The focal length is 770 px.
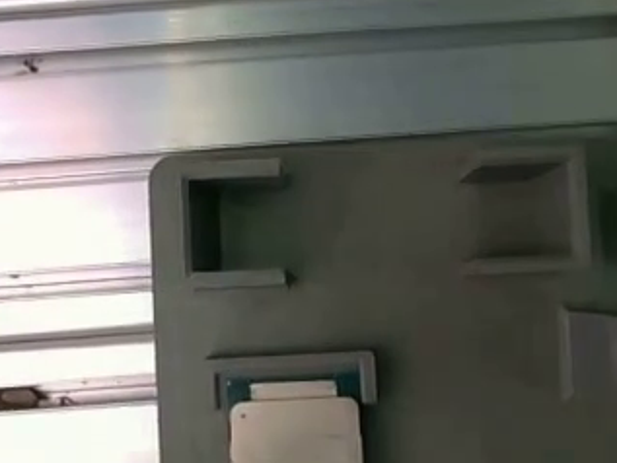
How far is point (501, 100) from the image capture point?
0.279m

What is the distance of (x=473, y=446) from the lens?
0.267 meters

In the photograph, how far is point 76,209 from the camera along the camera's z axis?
10.91 inches

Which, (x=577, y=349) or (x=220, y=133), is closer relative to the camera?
(x=577, y=349)

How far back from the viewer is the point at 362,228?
27.1 cm

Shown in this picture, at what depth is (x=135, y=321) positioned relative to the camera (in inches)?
10.85

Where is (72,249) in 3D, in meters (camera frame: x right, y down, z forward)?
(-0.084, 0.007, 0.276)

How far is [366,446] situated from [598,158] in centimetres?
13.1

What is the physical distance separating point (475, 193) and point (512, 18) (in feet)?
0.223

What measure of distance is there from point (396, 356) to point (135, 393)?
0.307 feet

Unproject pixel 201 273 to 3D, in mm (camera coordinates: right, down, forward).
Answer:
(-32, 13, 231)

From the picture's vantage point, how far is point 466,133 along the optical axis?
10.99 inches

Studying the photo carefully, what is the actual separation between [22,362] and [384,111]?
0.517 ft

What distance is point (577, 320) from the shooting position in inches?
10.13

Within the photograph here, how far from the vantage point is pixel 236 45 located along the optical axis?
0.282 m

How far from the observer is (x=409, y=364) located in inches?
10.57

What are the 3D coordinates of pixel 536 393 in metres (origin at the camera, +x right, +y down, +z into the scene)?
(0.080, 0.057, 0.268)

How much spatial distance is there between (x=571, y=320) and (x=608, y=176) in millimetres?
54

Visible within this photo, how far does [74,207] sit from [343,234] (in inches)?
3.80
